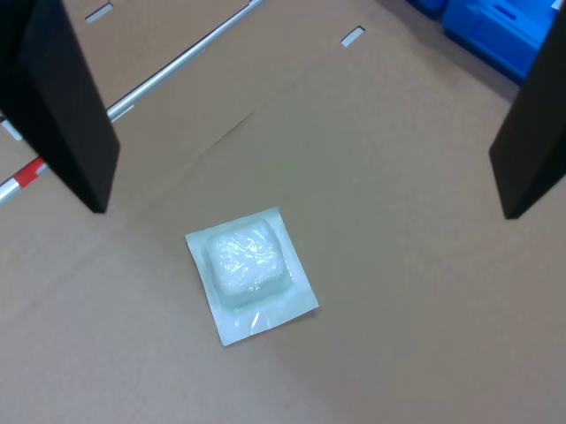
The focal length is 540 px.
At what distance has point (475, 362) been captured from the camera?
0.39m

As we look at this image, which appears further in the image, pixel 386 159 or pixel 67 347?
pixel 386 159

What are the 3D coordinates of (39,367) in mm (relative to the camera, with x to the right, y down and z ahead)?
(-163, 104, 367)

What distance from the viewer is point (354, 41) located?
19.23 inches

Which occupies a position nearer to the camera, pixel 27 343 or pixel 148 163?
pixel 27 343

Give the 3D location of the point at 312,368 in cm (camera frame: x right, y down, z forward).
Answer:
(1.9, 11.0, 38.0)

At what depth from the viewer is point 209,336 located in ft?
1.25

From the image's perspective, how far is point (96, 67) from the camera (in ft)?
1.50

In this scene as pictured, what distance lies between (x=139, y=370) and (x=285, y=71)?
0.27 m

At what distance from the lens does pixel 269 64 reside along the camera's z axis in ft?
1.55

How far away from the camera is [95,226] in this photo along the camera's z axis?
1.331ft

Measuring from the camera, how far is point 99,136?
108mm

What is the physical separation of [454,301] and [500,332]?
3.8cm

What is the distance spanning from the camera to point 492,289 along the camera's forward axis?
1.349ft

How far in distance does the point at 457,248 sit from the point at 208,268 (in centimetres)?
19.0

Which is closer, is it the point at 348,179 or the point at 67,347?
the point at 67,347

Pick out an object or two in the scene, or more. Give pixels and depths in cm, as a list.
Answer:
- small square white cotton packet (251,273): 37.3 cm

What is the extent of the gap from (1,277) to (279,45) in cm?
28.9
